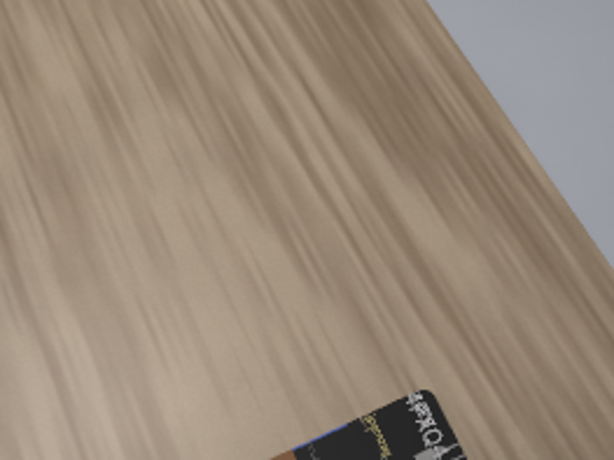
How far off is the spot at pixel (x=512, y=12) from whoever took this picture?
298mm

How far off is the spot at pixel (x=50, y=395) from whoever took this picture?
254mm

How far off is the spot at pixel (x=241, y=351) from whoever took this picture?
254mm

